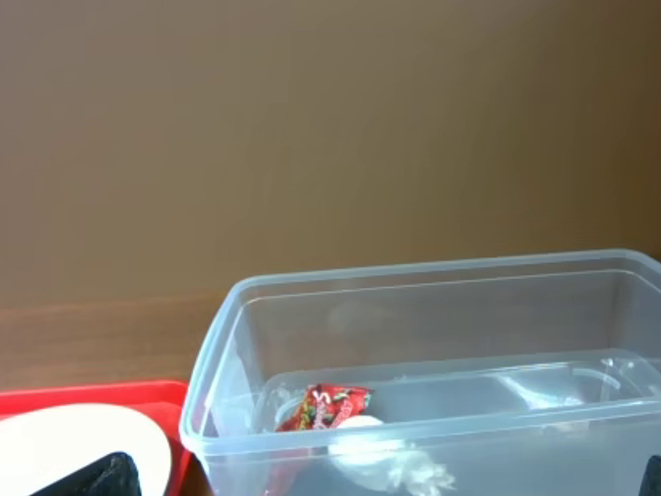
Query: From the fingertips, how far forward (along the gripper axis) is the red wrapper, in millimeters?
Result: 247 mm.
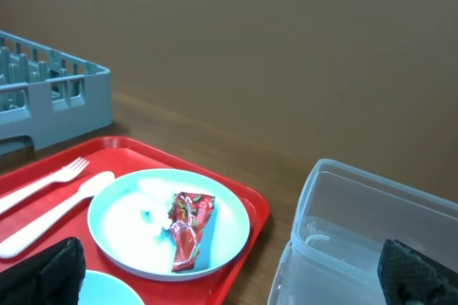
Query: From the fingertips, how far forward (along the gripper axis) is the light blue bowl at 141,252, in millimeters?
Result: 167 mm.
